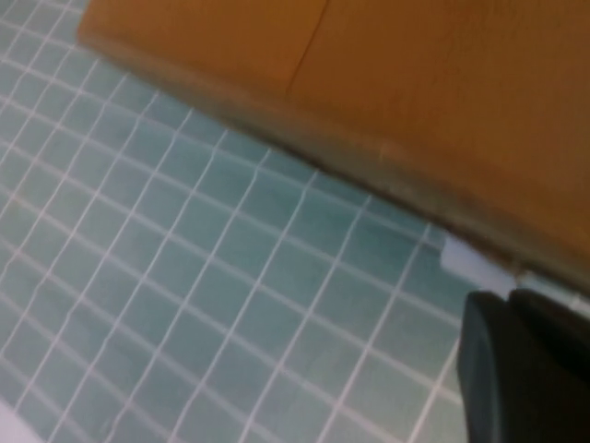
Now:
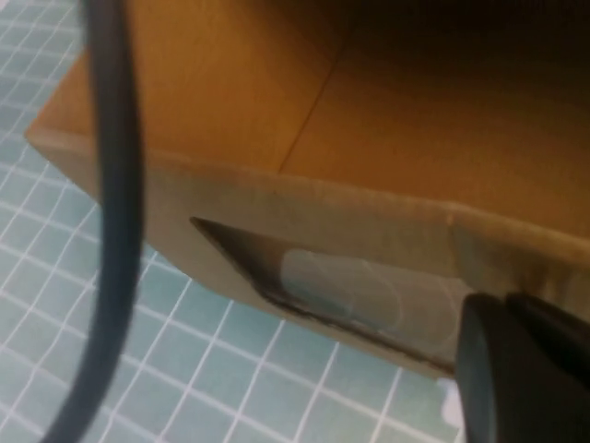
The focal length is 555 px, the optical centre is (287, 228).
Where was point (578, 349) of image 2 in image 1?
on the gripper
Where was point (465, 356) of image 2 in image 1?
on the gripper
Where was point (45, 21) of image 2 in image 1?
out of view
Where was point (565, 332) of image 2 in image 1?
on the gripper
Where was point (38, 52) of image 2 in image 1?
out of view
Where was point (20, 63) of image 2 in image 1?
out of view
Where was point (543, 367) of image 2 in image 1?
on the gripper
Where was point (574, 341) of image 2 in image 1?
on the gripper
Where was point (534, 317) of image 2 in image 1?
on the gripper
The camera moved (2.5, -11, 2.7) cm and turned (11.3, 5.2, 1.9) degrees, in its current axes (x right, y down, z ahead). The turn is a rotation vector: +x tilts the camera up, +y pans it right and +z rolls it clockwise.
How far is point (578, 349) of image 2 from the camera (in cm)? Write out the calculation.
Match in image 1: it moves with the camera, so can't triangulate
Depth ≈ 8.4 cm
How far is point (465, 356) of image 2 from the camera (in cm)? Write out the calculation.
Match in image 1: it moves with the camera, so can't triangulate
Depth ≈ 11.2 cm
